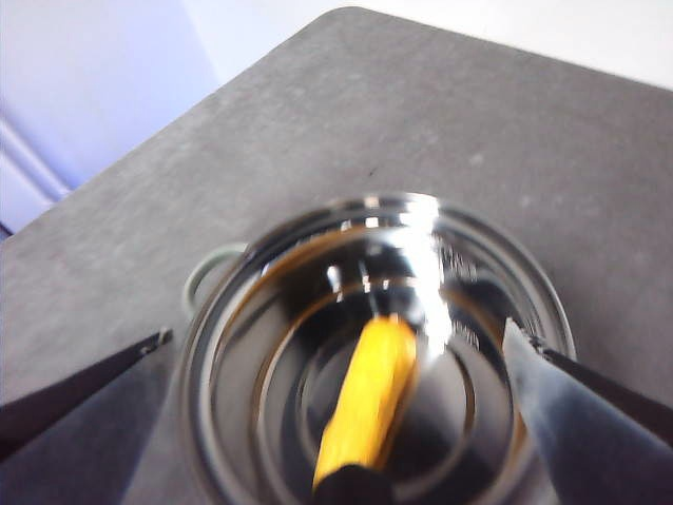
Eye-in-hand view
From the viewpoint of this shot, is the yellow-orange corn located at (x=368, y=404) under 0.5 metres away? Reply YES or NO.
YES
From the viewpoint of this shot, is pixel (x=66, y=435) under 0.05 metres away? Reply YES or NO.
NO
From the viewpoint of this shot, is pixel (x=49, y=14) under 2 metres away? Reply YES or NO.
YES
From the viewpoint of this shot, is pixel (x=4, y=75) under 0.6 metres away? Reply YES or NO.
NO
